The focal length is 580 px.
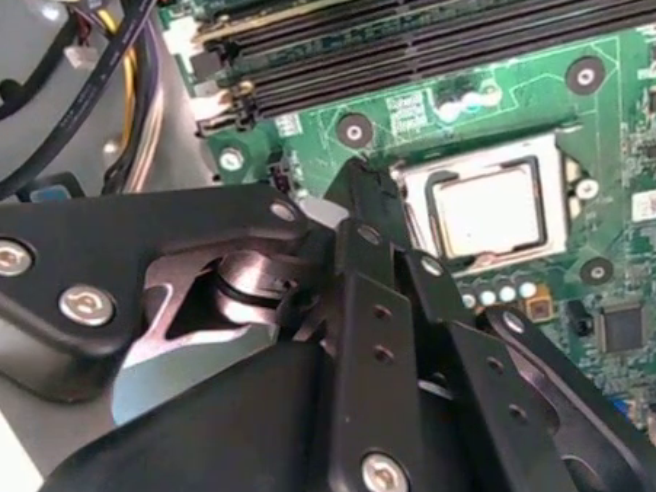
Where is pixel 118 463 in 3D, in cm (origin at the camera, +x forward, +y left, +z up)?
(6.1, 2.2, -2.3)

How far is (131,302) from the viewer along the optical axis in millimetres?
78

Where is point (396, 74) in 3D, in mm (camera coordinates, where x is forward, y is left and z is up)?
(180, -21, 54)

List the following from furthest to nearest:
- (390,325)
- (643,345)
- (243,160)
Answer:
(643,345)
(243,160)
(390,325)

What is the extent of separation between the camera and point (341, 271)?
0.349 ft

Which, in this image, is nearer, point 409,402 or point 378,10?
point 409,402

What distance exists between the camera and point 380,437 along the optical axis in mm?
71

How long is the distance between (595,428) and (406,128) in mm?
119

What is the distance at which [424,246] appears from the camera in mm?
211

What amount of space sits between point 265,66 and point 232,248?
3.81 inches

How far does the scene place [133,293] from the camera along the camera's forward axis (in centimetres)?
7.9

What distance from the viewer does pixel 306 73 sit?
0.181 metres

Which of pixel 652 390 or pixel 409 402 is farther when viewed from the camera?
pixel 652 390

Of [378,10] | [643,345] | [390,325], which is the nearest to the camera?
[390,325]

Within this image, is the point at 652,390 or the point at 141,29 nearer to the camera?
the point at 141,29

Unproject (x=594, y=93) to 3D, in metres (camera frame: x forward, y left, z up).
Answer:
(0.185, -0.086, 0.049)

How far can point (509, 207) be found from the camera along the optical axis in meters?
0.199

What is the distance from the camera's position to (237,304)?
0.387ft

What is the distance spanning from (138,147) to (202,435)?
0.455 feet

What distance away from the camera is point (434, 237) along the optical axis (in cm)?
20.8

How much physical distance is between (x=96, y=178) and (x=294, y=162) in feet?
0.258

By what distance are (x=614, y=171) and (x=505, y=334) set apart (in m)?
0.111
